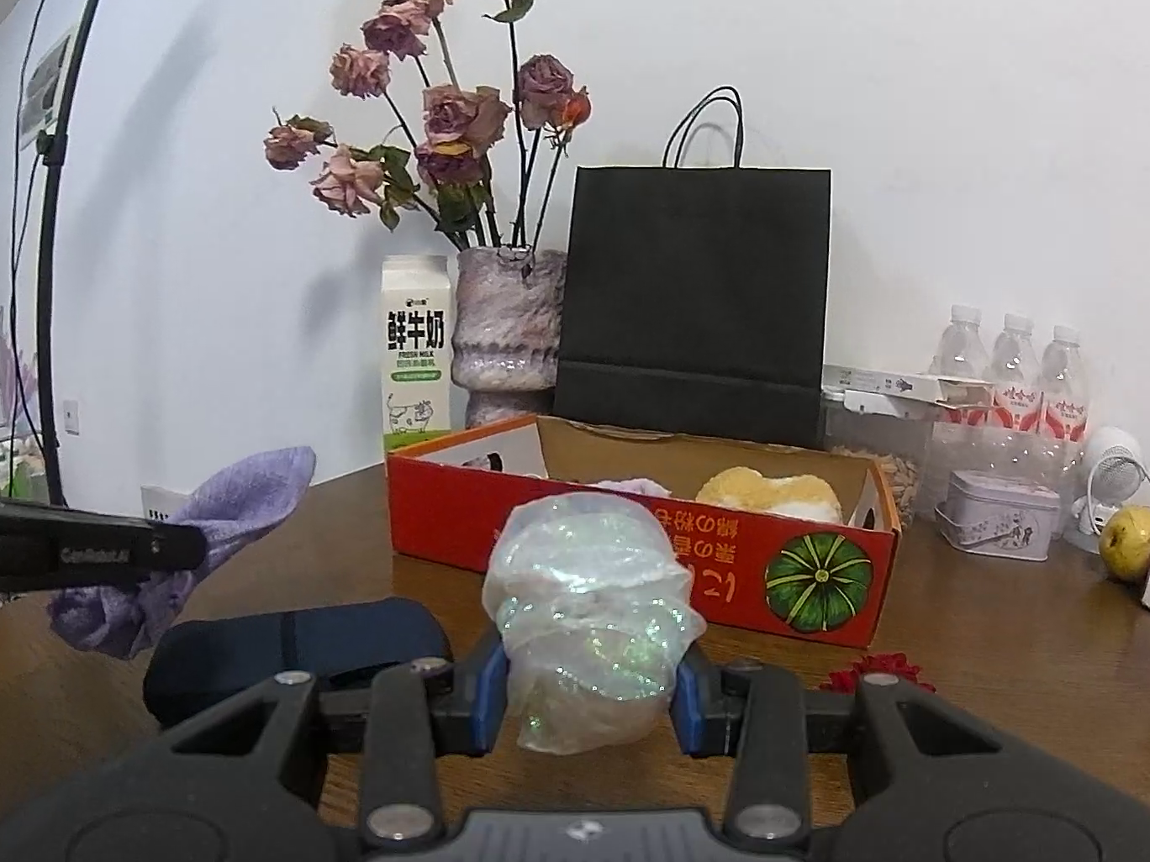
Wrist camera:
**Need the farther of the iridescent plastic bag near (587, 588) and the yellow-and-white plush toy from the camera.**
the yellow-and-white plush toy

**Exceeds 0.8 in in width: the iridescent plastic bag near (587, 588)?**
yes

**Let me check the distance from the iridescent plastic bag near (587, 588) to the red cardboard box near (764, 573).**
9 in

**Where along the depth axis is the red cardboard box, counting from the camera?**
13 in

